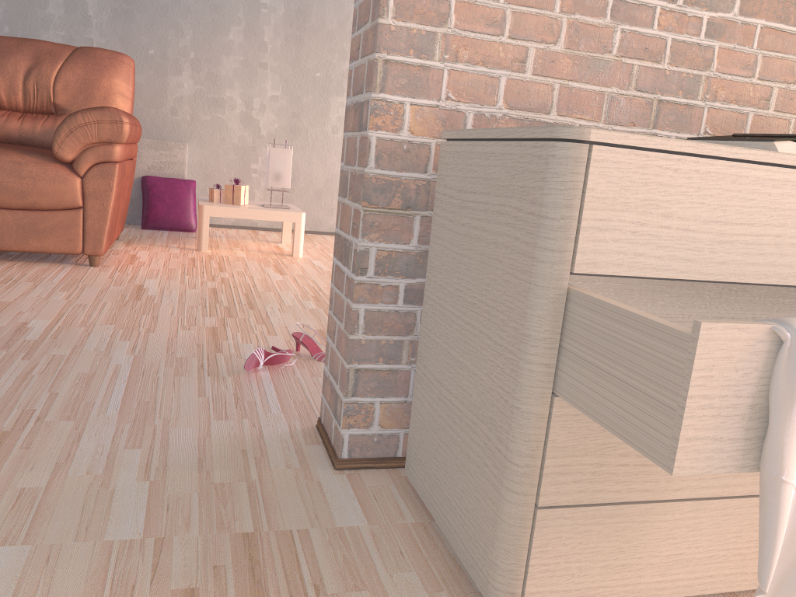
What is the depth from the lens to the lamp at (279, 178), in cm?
380.7
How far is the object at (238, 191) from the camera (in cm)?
373.4
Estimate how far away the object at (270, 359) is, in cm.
177.2
